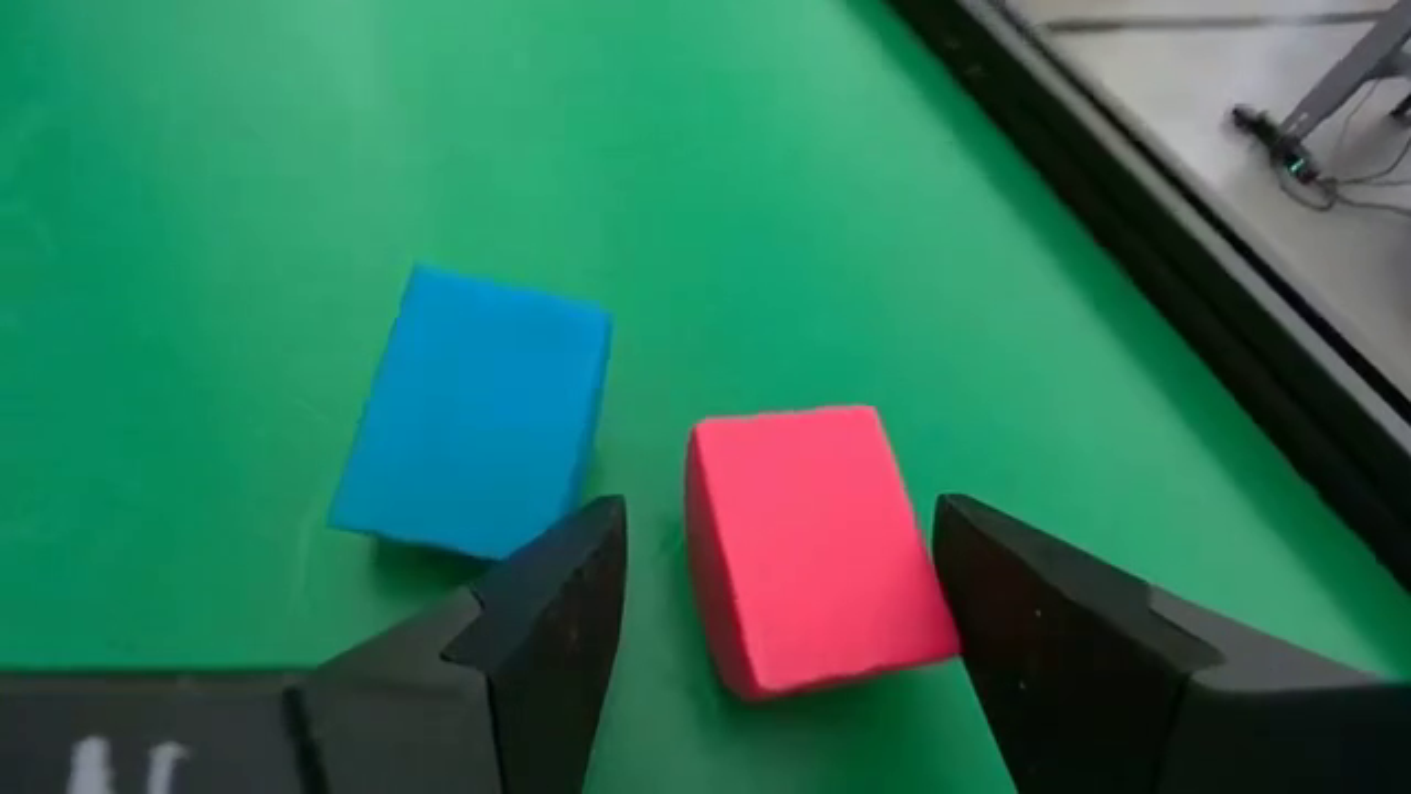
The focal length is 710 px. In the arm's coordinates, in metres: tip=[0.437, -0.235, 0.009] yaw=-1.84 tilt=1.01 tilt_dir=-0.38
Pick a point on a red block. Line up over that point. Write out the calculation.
Red block: at (814, 548)
Going straight down, the gripper lands at: (778, 523)
Gap right in the picture ≈ 0.001 m
Gap up in the picture ≈ -0.009 m
Picture right, in the arm's axes = (cos(yaw), sin(yaw)) = (cos(-1.84), sin(-1.84)) = (-0.266, -0.964)
Picture up, in the arm's axes = (-sin(yaw), cos(yaw)) = (0.964, -0.266)
Move = gap right × picture right + gap up × picture up = 0.001 × (-0.266, -0.964) + (-0.009) × (0.964, -0.266) = (-0.009, 0.001) m
Target = tip + move = (0.437, -0.235) + (-0.009, 0.001) = (0.428, -0.234) m
Length of the move = √((-0.009)² + 0.001²) = 0.009 m
Lined up before moving (within 0.02 m)? 0.009 < 0.02, so yes
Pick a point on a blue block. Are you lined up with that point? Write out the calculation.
Blue block: at (477, 413)
Going straight down, the gripper lands at: (778, 523)
Gap right in the picture ≈ -0.046 m
Gap up in the picture ≈ 0.007 m
Picture right, in the arm's axes = (cos(yaw), sin(yaw)) = (cos(-1.84), sin(-1.84)) = (-0.266, -0.964)
Picture up, in the arm's axes = (-sin(yaw), cos(yaw)) = (0.964, -0.266)
Move = gap right × picture right + gap up × picture up = -0.046 × (-0.266, -0.964) + 0.007 × (0.964, -0.266) = (0.019, 0.042) m
Target = tip + move = (0.437, -0.235) + (0.019, 0.042) = (0.456, -0.193) m
Length of the move = √(0.019² + 0.042²) = 0.046 m
Lined up (within 0.02 m)? 0.046 ≥ 0.02, so no
